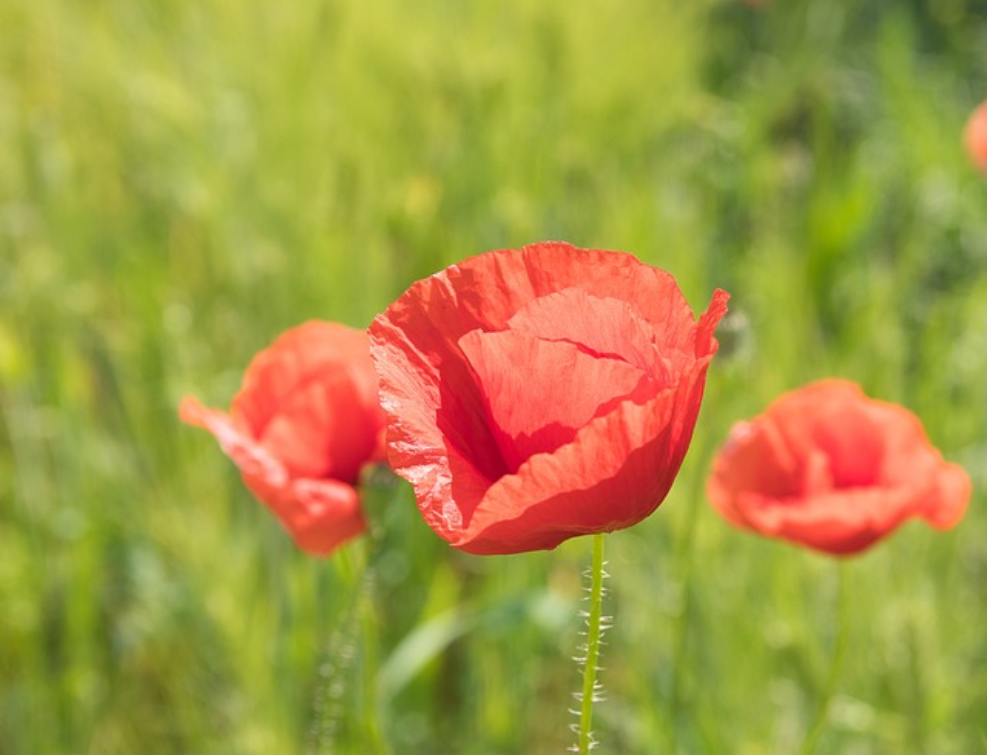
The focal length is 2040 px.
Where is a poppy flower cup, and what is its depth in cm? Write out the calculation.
Position in the image: (540, 393)
Opposite edges: (389, 446), (725, 310)
Size in pixels = √((725 - 389)² + (446 - 310)²) = 362 px
Real size ≈ 6.3 cm
Depth = focal length × real size / size in pixels = 2040 × 6.3 / 362 = 35.5 cm
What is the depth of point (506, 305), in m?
0.363
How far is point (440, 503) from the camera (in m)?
0.346
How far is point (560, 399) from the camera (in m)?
0.355
